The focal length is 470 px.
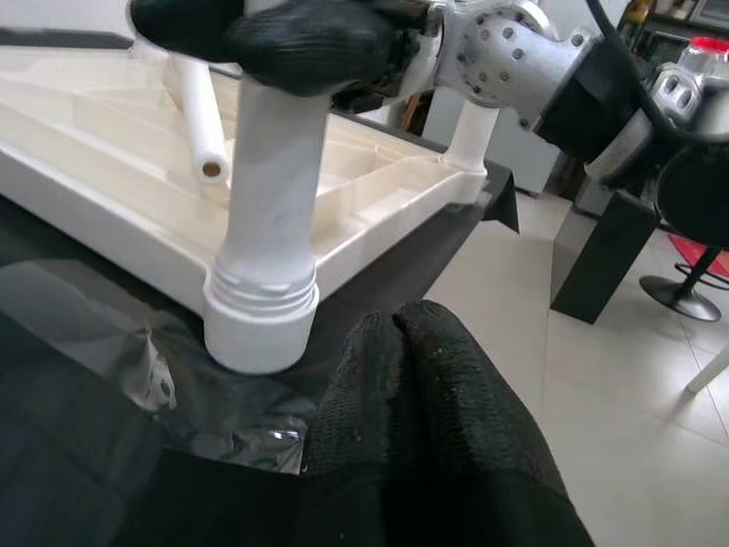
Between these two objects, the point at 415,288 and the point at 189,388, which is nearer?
the point at 189,388

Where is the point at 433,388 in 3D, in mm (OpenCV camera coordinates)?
(9, 17, 67)

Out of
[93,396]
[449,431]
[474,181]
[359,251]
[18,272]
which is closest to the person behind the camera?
[449,431]

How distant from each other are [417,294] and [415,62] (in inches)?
6.11

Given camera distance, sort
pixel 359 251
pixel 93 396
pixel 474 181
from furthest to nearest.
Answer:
pixel 474 181 > pixel 359 251 > pixel 93 396

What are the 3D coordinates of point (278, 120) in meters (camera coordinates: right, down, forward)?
(-0.033, -0.057, 0.174)

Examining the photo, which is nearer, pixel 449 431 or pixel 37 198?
pixel 449 431

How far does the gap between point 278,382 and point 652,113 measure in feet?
0.72

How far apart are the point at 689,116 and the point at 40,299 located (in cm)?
32.6

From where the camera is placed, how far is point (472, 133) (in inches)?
18.31

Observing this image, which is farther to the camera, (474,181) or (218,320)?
(474,181)

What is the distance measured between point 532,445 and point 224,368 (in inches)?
7.19

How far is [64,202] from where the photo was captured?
0.26m

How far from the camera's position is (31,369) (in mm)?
190

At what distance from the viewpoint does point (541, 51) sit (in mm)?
235

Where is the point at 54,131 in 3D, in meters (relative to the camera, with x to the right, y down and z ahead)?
(-0.180, -0.081, 0.266)

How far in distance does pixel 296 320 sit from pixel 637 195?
0.647 feet

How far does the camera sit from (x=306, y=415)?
0.21 m

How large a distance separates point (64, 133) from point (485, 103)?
0.24m

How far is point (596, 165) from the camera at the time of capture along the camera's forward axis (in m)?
0.25

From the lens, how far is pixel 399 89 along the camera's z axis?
0.22 m

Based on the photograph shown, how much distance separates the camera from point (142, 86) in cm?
42.6

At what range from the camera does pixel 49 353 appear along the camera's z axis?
0.20 metres
